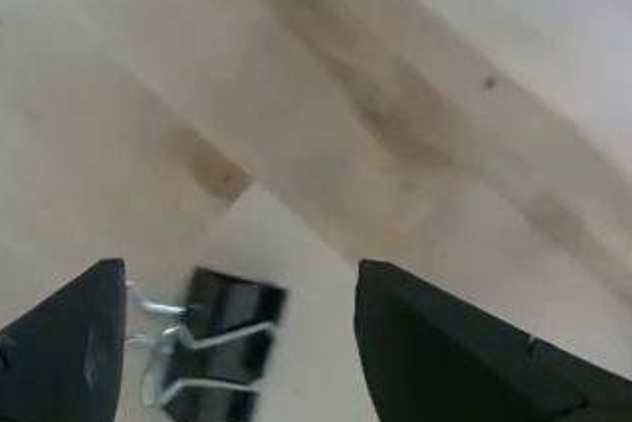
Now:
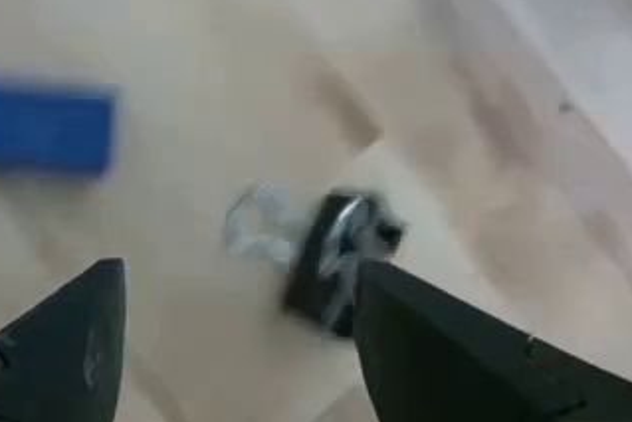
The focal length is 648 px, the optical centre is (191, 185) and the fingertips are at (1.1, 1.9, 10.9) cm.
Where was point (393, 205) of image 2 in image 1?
[273, 260]
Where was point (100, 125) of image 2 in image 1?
out of view
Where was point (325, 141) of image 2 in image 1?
[184, 205]
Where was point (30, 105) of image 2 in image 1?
out of view
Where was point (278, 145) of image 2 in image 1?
[130, 226]
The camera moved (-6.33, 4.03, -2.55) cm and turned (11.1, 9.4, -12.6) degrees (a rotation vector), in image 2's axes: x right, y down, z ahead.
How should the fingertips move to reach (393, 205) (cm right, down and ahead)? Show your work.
Same point in image 1: (273, 260)
Lens distortion: small
Without the rotation = (273, 260) rotated by (-11.1, -9.4, 12.6) degrees = (135, 395)
Disparity in x = 135 − 393 = -258 px
Pixels from centre = 135 − 191 = -56 px
Depth = (focal length × move right − pixels from centre × move ahead) / disparity = (648 × (-6.33) − (-56) × (-2.55)) / (-258) = (-4101.84 − 142.8) / (-258) = -4244.64 / (-258) = 16.5 cm
Right of the camera = (x − centre x) × depth / focal length = (393 − 191) × 16.5 / 648 = 5.1 cm
Down from the camera = (y − centre y) × depth / focal length = (205 − 185) × 16.5 / 648 = 0.5 cm
From the fingertips = (right, down, depth) − fingertips = (5.1, 0.5, 16.5) − (1.1, 1.9, 10.9) = (4.0, -1.4, 5.6) cm
Between the fingers? no
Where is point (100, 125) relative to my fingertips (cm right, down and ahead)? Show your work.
Same point in image 1: out of view, so can't triangulate
Depth ≈ 14.6 cm
Right of the camera = (x − centre x) × depth / focal length = (100 − 191) × 14.6 / 648 = -2.1 cm
Down from the camera = (y − centre y) × depth / focal length = (125 − 185) × 14.6 / 648 = -1.4 cm
From the fingertips = (right, down, depth) − fingertips = (-2.1, -1.4, 14.6) − (1.1, 1.9, 10.9) = (-3.2, -3.3, 3.7) cm
Between the fingers? no
